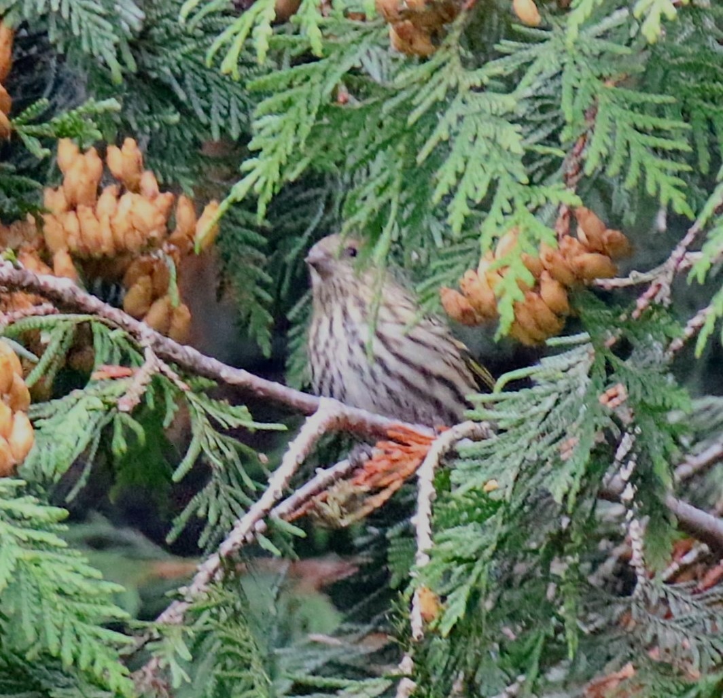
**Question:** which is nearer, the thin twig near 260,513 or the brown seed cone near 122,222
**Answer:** It's the thin twig.

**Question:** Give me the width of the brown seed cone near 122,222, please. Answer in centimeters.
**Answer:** Something like 0.7 cm.

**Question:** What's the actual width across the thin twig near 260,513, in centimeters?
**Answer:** The thin twig near 260,513: about 0.7 cm.

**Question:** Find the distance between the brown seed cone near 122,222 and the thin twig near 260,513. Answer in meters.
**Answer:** 0.122 m or so.

